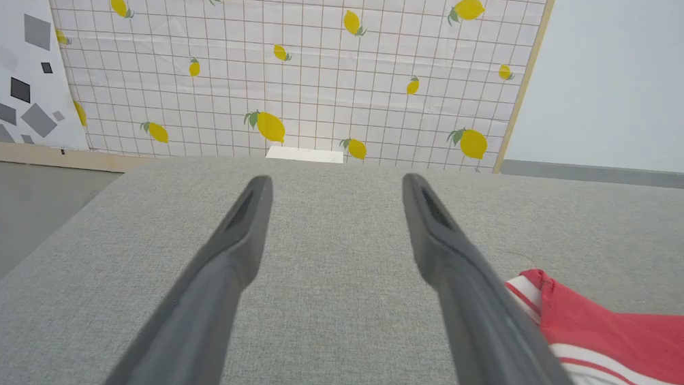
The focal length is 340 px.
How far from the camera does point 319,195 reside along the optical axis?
1.254 ft

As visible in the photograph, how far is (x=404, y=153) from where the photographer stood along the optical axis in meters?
1.000

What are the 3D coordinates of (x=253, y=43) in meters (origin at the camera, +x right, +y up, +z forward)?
(-0.230, 0.386, 0.818)

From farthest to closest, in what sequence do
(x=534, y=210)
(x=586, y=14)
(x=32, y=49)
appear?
(x=586, y=14) → (x=32, y=49) → (x=534, y=210)

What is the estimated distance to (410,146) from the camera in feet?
3.239

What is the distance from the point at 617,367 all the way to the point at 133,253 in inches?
14.35

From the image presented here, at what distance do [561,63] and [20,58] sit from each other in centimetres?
158.4

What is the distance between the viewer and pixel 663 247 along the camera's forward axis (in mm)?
353

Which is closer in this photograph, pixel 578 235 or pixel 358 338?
pixel 358 338

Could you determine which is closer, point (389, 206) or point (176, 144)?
point (389, 206)

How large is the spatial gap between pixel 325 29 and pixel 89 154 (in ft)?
2.758

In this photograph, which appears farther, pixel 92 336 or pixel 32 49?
pixel 32 49

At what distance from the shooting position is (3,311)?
0.779 feet

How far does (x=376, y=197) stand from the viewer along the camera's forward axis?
0.386 metres

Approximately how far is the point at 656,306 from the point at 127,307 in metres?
0.417

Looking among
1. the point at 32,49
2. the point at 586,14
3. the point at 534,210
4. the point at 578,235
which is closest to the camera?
the point at 578,235

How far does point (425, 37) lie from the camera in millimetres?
821

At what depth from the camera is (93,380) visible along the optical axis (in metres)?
0.200

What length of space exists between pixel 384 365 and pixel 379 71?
779 millimetres

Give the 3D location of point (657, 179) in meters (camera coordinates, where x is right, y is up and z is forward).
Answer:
(1.171, 0.047, 1.249)

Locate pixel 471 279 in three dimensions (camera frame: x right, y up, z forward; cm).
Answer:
(2.7, -1.8, 7.4)

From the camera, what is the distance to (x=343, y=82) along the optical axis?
0.881 metres

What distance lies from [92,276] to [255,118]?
0.726m
